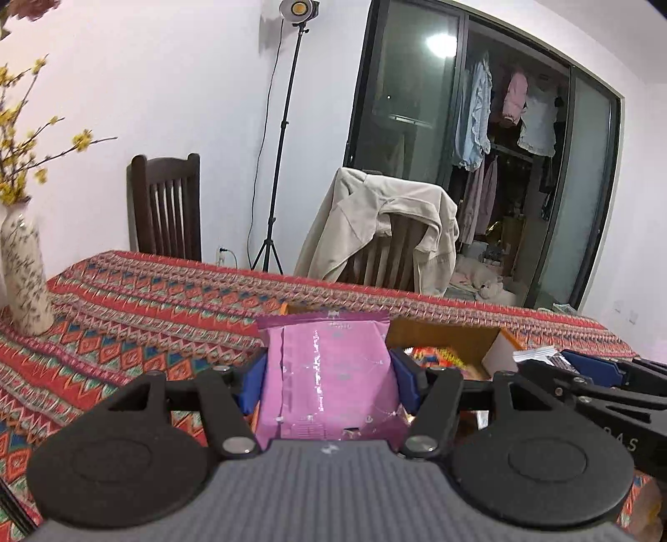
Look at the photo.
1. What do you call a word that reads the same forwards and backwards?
A word like that is called a palindrome.
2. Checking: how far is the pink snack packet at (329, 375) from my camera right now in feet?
approx. 0.4 feet
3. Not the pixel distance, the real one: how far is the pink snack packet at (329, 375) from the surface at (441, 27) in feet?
approx. 7.7 feet
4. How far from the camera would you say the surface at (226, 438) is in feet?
approx. 0.2 feet
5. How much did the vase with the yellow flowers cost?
Can't tell from the photo.
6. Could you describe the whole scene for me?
A gripper is at a table covered with a red patterned cloth, with a pink packet between its fingers and an open cardboard box behind it. Two dark wooden chairs stand around the table, one with a pale garment draped over it, and a vase with yellow flowers sits on the left. In the background are a lamp on a tripod and a closet with sliding glass doors and hanging clothes.
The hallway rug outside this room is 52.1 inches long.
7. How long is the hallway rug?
52.1 inches.
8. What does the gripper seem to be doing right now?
Handling a pink packet.
